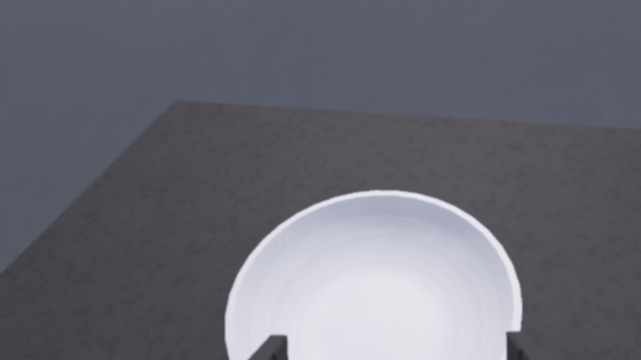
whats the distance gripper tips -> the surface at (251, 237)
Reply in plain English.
It's 14.9 cm.
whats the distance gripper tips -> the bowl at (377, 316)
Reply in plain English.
It's 7.1 cm.
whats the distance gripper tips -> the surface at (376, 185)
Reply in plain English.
It's 15.7 cm.
